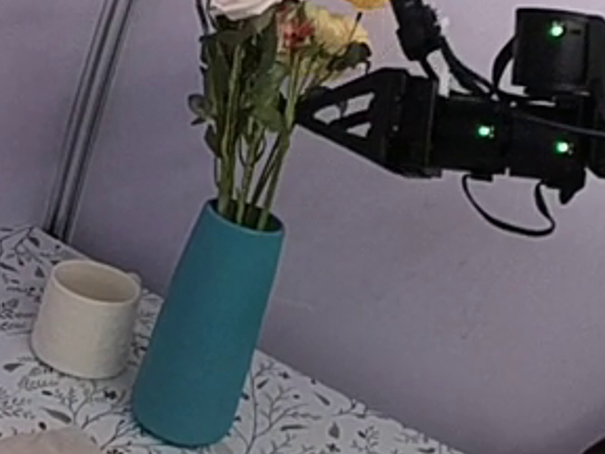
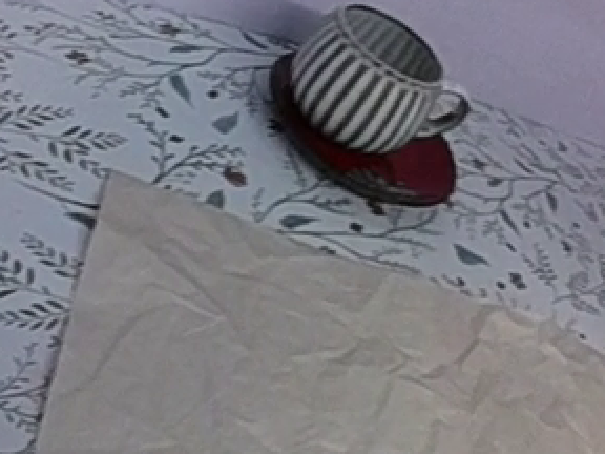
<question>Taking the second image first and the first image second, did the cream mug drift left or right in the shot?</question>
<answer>Left.</answer>
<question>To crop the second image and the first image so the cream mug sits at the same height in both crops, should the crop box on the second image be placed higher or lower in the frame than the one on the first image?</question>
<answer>Higher.</answer>
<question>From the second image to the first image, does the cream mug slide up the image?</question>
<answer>No.</answer>
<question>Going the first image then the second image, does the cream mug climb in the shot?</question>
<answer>Yes.</answer>
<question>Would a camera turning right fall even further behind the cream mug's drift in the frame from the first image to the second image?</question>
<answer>No.</answer>
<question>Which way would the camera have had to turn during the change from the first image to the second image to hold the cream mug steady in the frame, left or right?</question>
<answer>Right.</answer>
